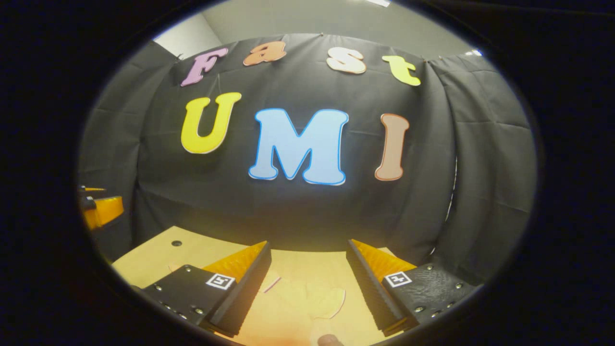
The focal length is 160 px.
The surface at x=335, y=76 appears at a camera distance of 22 in.
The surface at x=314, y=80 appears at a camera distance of 22 in.
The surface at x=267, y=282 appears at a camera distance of 15 in.
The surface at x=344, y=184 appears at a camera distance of 23 in.
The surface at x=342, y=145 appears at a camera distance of 22 in.
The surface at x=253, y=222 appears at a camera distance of 23 in.
